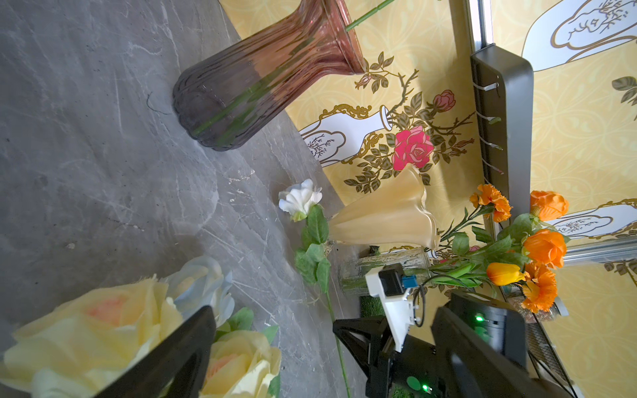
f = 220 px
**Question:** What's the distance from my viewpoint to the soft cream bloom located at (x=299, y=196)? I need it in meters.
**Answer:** 0.375

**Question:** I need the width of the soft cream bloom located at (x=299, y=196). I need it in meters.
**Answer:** 0.066

